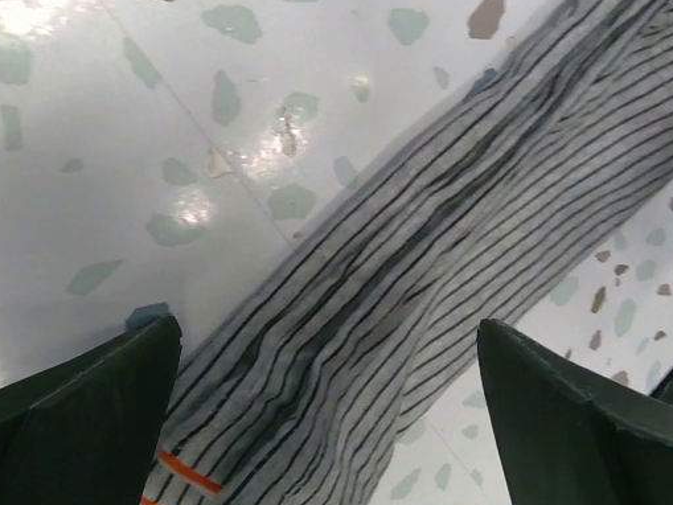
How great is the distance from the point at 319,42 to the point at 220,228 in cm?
6.1

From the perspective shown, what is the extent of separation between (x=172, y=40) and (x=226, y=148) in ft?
0.101

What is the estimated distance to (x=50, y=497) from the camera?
0.087 meters

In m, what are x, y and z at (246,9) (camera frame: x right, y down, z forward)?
(-0.024, -0.065, 0.138)

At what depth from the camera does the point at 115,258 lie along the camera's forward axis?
0.141 metres

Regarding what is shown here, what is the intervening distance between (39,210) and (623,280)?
24.8 centimetres

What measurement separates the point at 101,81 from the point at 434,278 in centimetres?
12.0

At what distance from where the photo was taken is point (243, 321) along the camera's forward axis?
0.163 metres

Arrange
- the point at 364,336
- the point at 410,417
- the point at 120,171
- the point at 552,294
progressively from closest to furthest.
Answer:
the point at 120,171, the point at 364,336, the point at 410,417, the point at 552,294

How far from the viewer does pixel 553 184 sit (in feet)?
0.635

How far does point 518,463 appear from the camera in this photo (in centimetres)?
11.1

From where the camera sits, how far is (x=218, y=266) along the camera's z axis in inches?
6.10

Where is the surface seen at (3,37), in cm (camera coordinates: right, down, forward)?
(-7.5, -4.8, 11.7)

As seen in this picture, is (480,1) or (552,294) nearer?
(480,1)

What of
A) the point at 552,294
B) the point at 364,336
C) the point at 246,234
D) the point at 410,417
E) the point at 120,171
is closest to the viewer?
the point at 120,171

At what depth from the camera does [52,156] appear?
0.128 meters

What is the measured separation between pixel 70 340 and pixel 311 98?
0.096m

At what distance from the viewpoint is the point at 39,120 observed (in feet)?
0.409

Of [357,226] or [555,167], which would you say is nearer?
[357,226]

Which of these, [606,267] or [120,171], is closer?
[120,171]

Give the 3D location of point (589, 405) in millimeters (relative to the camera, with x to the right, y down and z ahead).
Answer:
(42, 25, 84)

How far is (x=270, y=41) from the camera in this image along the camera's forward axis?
0.469ft

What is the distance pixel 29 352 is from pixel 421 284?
12.0 cm
